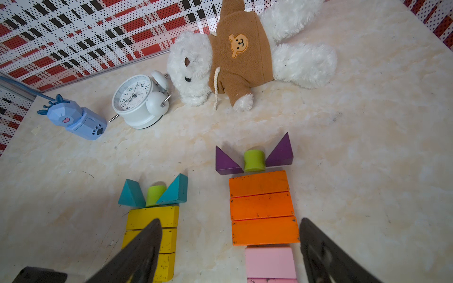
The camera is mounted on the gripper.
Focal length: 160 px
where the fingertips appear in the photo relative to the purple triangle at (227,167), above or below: below
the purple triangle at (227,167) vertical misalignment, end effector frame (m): 0.062 down
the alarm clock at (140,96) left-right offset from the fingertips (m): 0.198 left
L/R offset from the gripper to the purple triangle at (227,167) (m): 0.002 left
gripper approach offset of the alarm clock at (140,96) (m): 0.294
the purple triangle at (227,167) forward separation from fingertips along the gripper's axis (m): 0.145
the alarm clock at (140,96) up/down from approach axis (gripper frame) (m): 0.009 up
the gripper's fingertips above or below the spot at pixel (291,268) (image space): above
